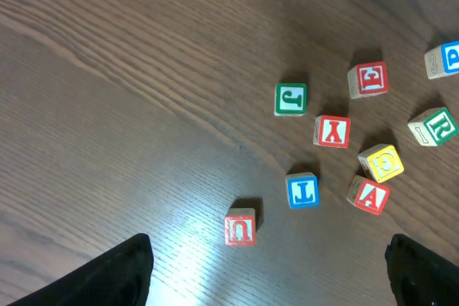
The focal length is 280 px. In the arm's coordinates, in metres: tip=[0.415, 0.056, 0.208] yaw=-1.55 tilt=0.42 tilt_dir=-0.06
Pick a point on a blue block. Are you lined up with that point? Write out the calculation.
Blue block: at (457, 55)
Going straight down, the gripper lands at: (259, 174)
Offset right in the image ~ 0.195 m
Offset up in the image ~ 0.124 m
Image right, in the arm's axes = (cos(yaw), sin(yaw)) = (cos(-1.55), sin(-1.55)) = (0.021, -1.000)
Image up, in the arm's axes = (-sin(yaw), cos(yaw)) = (1.000, 0.021)
Move = offset right * image right + offset up * image up = 0.195 * (0.021, -1.000) + 0.124 * (1.000, 0.021) = (0.128, -0.192) m
Goal = tip + move = (0.415, 0.056) + (0.128, -0.192) = (0.543, -0.136) m
Distance to move = sqrt(0.128**2 + (-0.192)**2) = 0.231 m
Lined up (within 0.02 m)? 0.231 >= 0.02, so no
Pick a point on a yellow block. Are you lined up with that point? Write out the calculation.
Yellow block: at (384, 162)
Going straight down, the gripper lands at: (259, 174)
Offset right in the image ~ 0.125 m
Offset up in the image ~ 0.016 m
Image right, in the arm's axes = (cos(yaw), sin(yaw)) = (cos(-1.55), sin(-1.55)) = (0.021, -1.000)
Image up, in the arm's axes = (-sin(yaw), cos(yaw)) = (1.000, 0.021)
Move = offset right * image right + offset up * image up = 0.125 * (0.021, -1.000) + 0.016 * (1.000, 0.021) = (0.019, -0.125) m
Goal = tip + move = (0.415, 0.056) + (0.019, -0.125) = (0.434, -0.069) m
Distance to move = sqrt(0.019**2 + (-0.125)**2) = 0.126 m
Lined up (within 0.02 m)? 0.126 >= 0.02, so no
